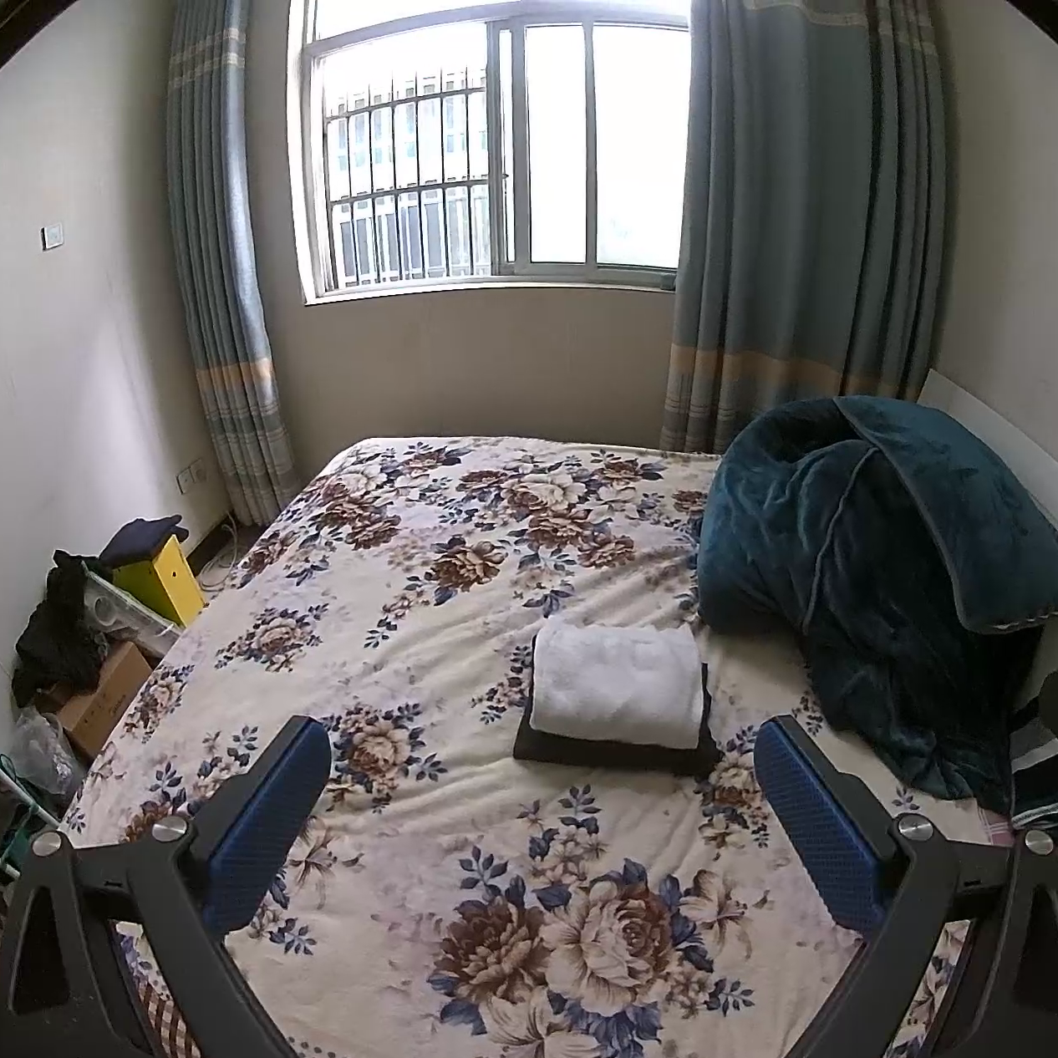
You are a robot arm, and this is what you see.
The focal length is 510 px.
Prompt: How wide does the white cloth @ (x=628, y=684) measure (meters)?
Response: 0.25

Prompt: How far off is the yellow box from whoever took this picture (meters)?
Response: 1.26

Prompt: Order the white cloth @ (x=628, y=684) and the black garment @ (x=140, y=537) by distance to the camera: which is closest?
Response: white cloth

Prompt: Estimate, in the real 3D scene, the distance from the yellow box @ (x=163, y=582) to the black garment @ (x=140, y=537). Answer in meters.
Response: 0.18

